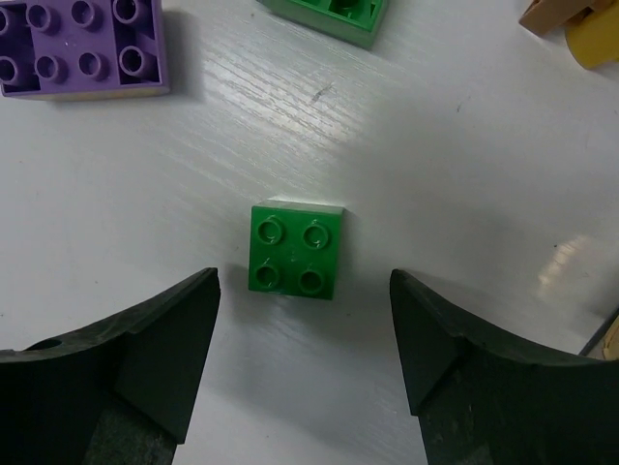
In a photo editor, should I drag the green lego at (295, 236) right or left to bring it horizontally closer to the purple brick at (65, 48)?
Left
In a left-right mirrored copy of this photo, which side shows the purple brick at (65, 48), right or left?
Right
